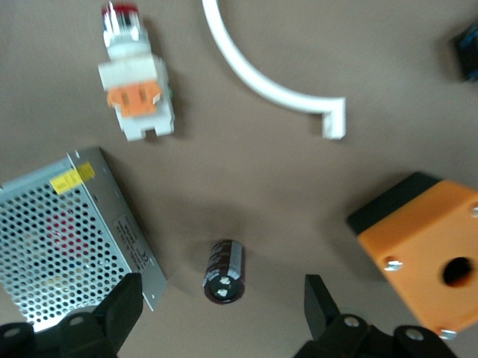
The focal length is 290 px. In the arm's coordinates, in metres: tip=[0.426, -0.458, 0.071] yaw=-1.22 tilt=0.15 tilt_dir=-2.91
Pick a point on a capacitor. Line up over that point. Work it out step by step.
Capacitor: pixel (225, 270)
Where the gripper would land: (228, 253)
Error right in the image ≈ -0.002 m
Error up in the image ≈ -0.005 m
Image right, in the arm's axes = (cos(yaw), sin(yaw)) = (cos(-1.22), sin(-1.22)) = (0.344, -0.939)
Image up, in the arm's axes = (-sin(yaw), cos(yaw)) = (0.939, 0.344)
Move = error right × image right + error up × image up = -0.002 × (0.344, -0.939) + (-0.005) × (0.939, 0.344) = (-0.005, 0.000) m
Goal = tip + move = (0.426, -0.458) + (-0.005, 0.000) = (0.421, -0.458) m
Distance to move = √((-0.005)² + 0.000²) = 0.005 m
Lined up already (within 0.02 m)? 0.005 < 0.02, so yes
